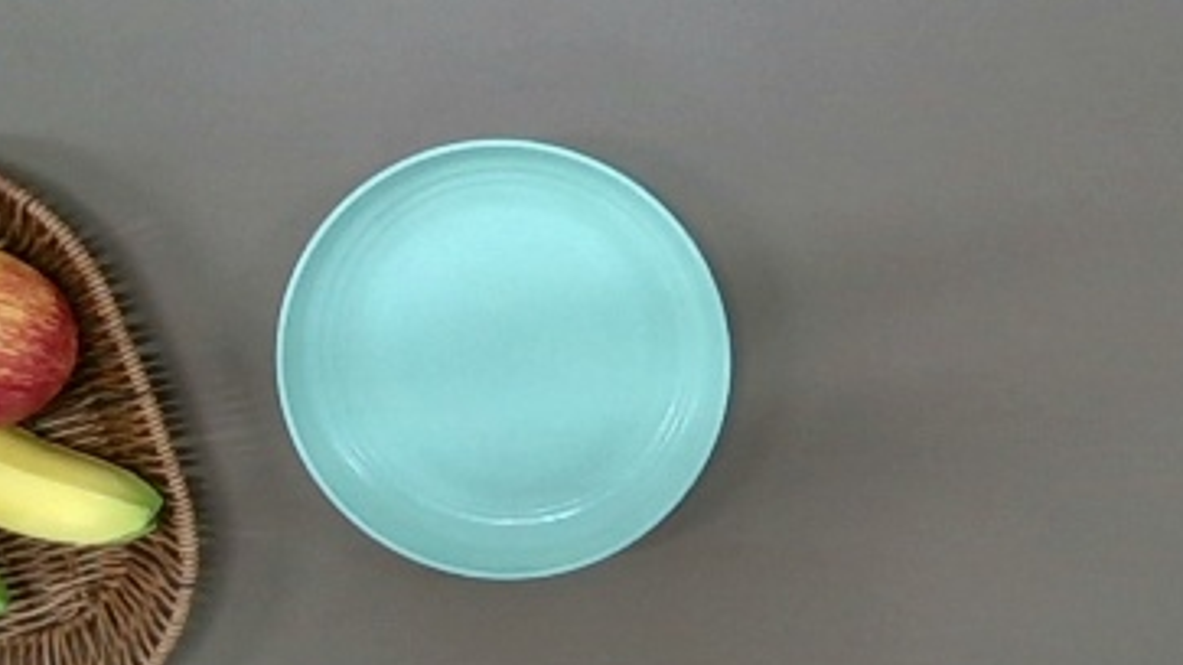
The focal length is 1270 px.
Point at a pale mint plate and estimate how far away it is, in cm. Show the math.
Location: (506, 360)
Endpoints: (278, 360), (728, 360)
Size in the image = 728 - 278 = 450 px
Real size ~ 19.7 cm
Distance from the camera = focal length * real size / size in the image = 1270 * 19.7 / 450 = 55.6 cm
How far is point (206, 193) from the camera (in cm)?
56.0
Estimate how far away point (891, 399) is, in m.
0.581
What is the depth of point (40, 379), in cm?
51.8
